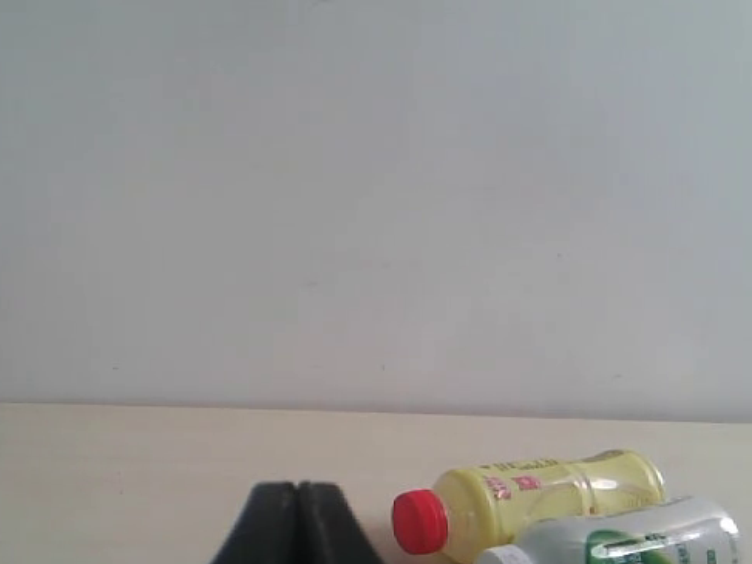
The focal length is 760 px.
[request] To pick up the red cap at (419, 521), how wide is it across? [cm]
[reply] 3.8
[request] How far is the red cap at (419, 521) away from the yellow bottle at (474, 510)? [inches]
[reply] 1.4
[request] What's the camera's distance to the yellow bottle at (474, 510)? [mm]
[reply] 489
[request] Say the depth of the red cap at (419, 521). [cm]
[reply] 49.1
